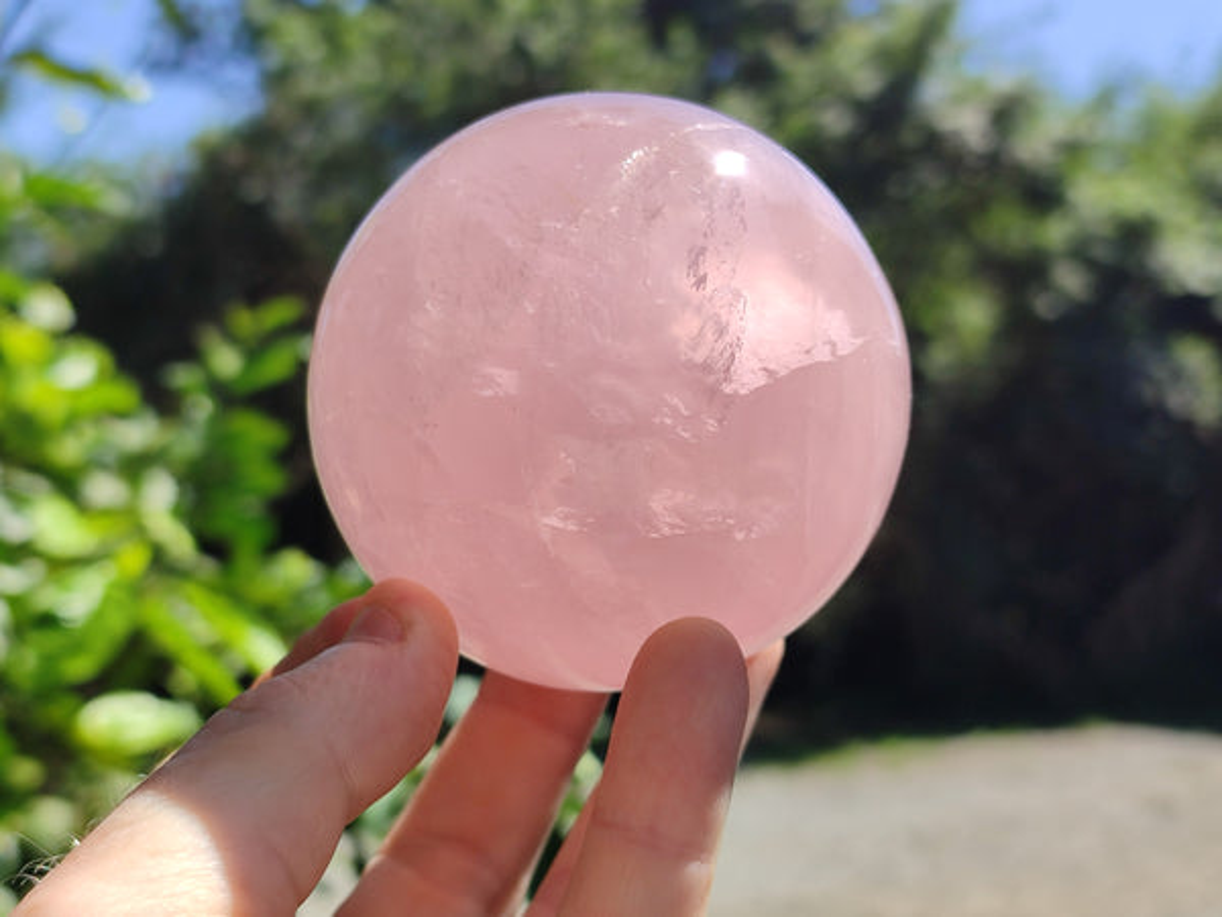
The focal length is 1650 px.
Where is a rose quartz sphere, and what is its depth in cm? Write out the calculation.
Pixel: (607, 384)
Edges: (310, 384), (909, 384)
Span in the image = 909 - 310 = 599 px
True span ≈ 7.7 cm
Depth = focal length × true span / span in the image = 1650 × 7.7 / 599 = 21.2 cm
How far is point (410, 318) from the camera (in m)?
0.213
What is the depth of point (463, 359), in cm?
20.9
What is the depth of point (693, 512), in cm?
20.7
